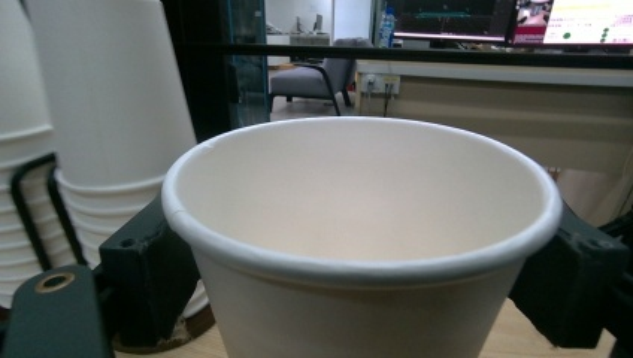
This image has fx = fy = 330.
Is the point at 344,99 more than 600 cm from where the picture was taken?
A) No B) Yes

A) No

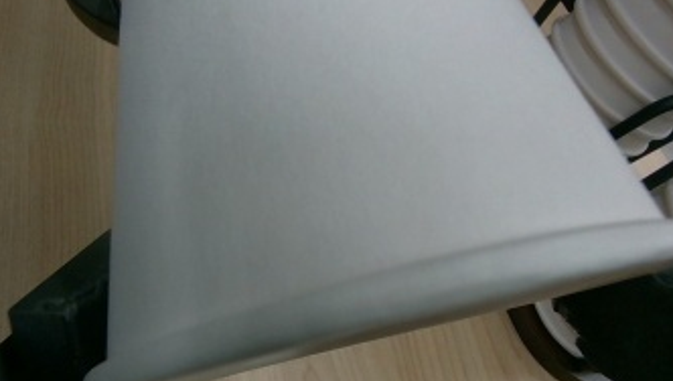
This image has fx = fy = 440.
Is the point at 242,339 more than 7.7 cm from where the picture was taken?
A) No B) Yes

A) No

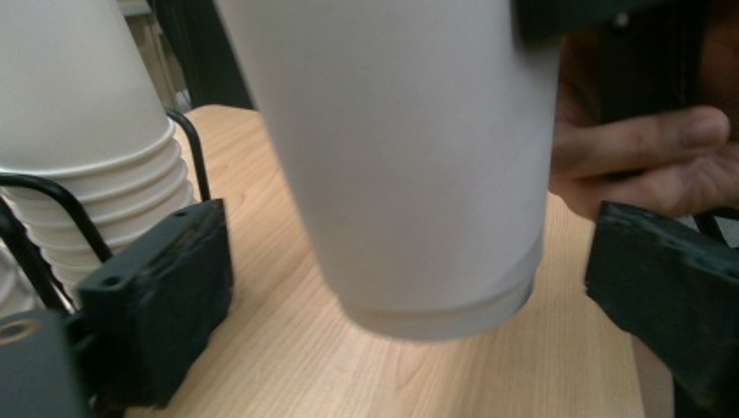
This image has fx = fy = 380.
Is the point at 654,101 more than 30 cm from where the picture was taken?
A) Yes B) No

B) No

